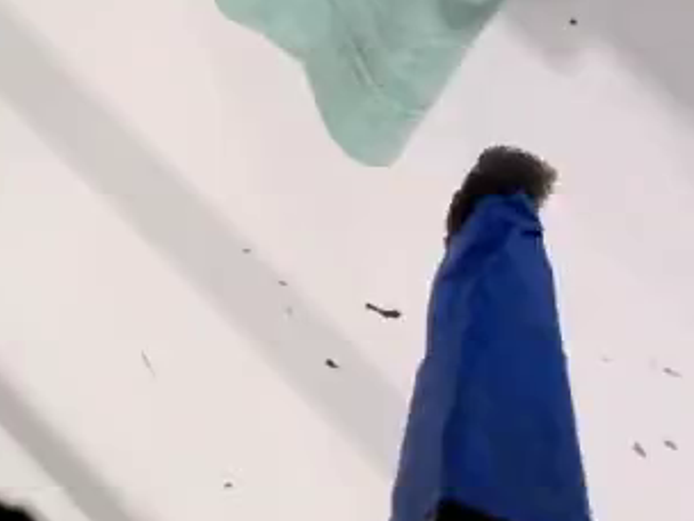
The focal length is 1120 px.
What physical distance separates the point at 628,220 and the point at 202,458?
208mm

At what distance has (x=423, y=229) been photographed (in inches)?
10.68

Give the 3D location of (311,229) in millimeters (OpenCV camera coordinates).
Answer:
(-9, -8, 298)

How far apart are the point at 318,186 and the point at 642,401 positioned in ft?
0.320

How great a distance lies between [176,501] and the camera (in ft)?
1.360

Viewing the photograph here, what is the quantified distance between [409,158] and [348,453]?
0.112 m

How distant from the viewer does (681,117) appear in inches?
8.29

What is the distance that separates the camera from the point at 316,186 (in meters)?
0.288

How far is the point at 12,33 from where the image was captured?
0.333m

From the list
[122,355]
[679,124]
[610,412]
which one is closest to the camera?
[679,124]

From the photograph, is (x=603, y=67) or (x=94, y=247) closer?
(x=603, y=67)

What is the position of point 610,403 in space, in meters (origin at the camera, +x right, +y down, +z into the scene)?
(0.062, 0.033, 0.257)

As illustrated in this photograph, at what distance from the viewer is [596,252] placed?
23.9 centimetres

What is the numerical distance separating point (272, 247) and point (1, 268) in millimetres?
136

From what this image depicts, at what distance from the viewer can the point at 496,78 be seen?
23.3cm

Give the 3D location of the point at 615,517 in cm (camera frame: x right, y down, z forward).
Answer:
(6.7, 6.4, 27.3)

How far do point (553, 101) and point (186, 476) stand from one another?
9.03 inches

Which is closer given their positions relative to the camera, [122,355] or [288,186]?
[288,186]

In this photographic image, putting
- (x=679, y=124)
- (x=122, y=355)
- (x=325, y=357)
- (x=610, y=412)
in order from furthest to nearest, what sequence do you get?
(x=122, y=355) > (x=325, y=357) > (x=610, y=412) > (x=679, y=124)

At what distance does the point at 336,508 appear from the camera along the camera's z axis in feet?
1.163

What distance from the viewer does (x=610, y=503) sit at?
0.272 metres

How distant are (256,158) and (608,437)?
116 millimetres

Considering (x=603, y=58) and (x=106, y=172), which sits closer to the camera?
(x=603, y=58)
